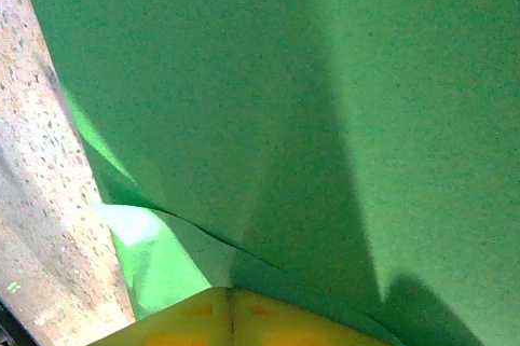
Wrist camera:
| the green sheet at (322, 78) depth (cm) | 5 |
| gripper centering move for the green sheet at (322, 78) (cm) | 1 right and 6 up |
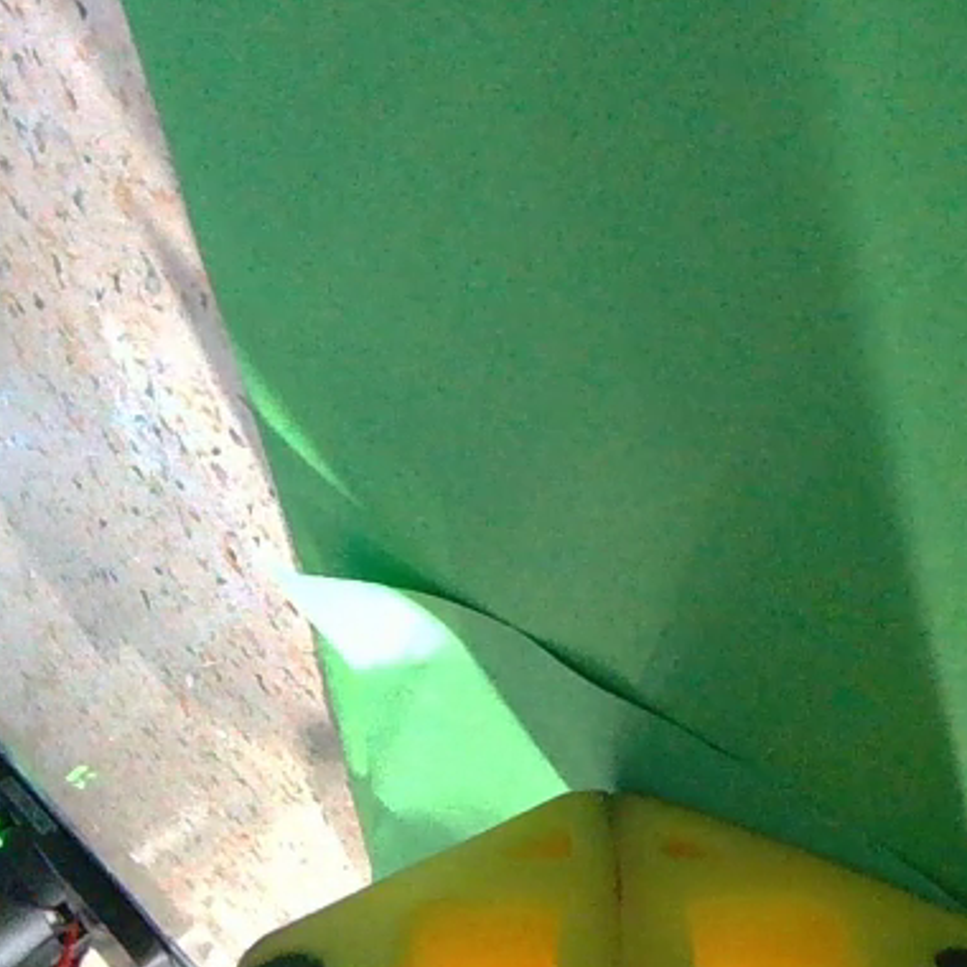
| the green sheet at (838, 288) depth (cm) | 5 |
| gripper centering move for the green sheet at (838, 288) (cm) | 1 right and 6 up |
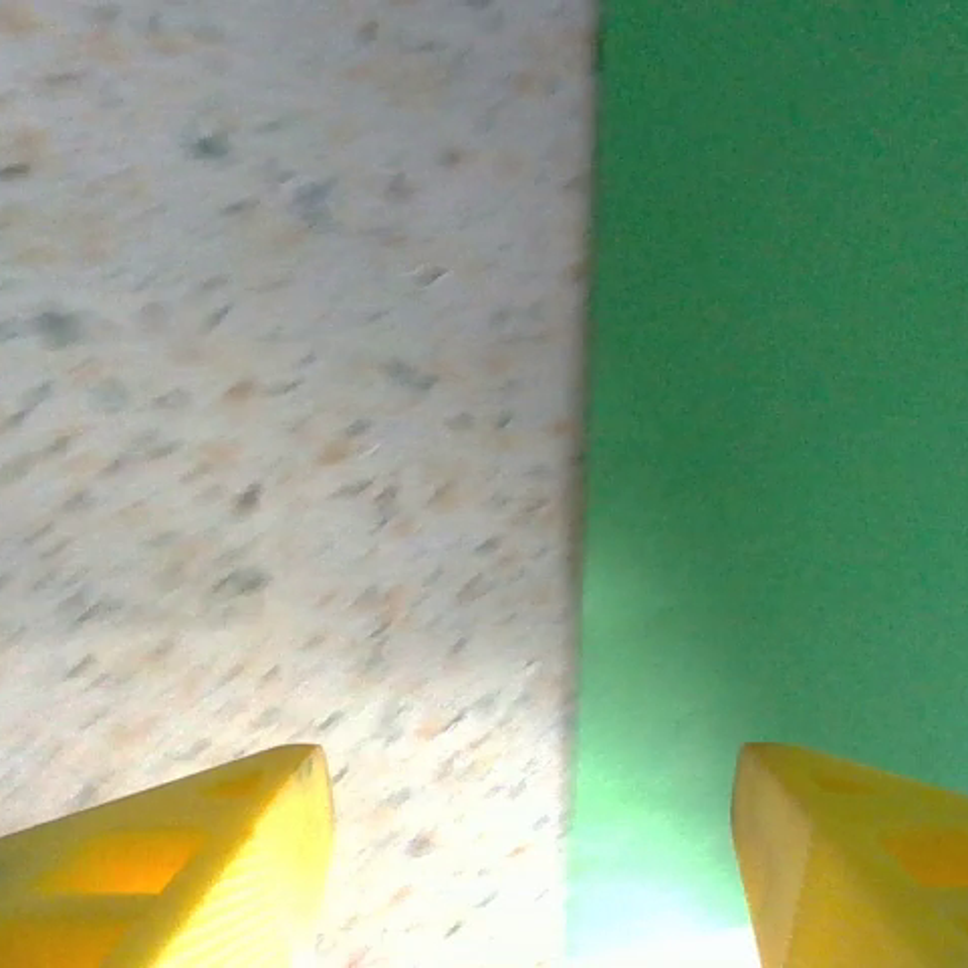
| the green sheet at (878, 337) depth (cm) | 11 |
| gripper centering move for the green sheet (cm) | 5 right and 4 up |
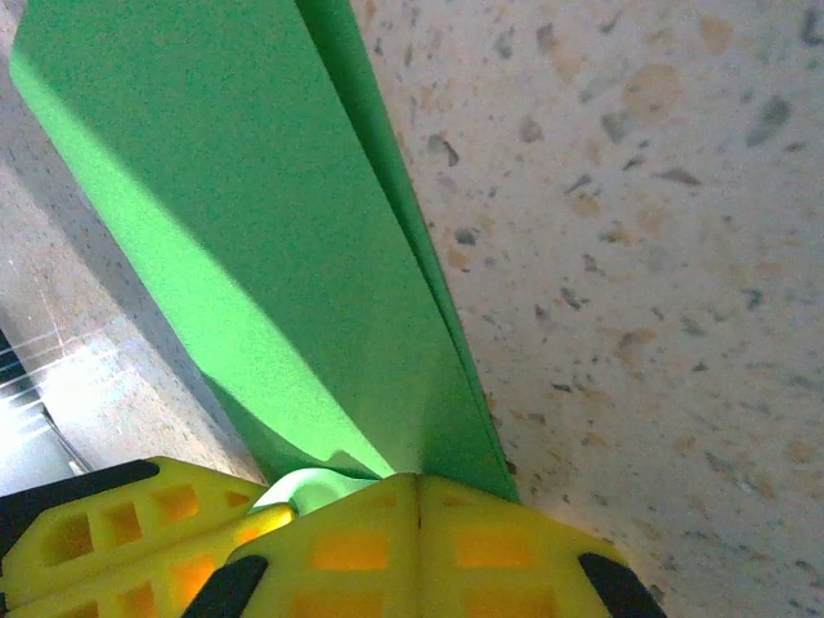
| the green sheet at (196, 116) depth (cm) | 9 |
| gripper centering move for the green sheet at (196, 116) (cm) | 4 left and 6 up |
